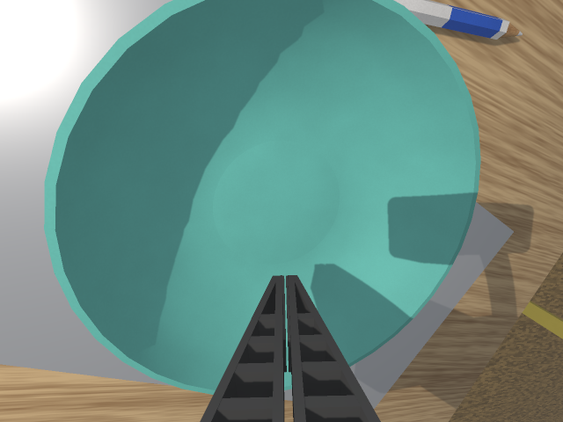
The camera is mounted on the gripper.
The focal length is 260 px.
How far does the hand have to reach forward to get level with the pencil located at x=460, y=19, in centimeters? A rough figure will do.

Approximately 7 cm.

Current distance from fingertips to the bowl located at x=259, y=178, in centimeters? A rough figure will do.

That's about 6 cm.

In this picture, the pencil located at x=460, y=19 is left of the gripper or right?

Going by the photo, right.

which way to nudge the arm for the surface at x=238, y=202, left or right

Should be left.

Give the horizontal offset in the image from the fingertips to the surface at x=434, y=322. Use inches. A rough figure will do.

Best guess: 6 in right.

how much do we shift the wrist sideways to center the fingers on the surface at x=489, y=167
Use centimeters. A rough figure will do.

Estimate: 16 cm right.

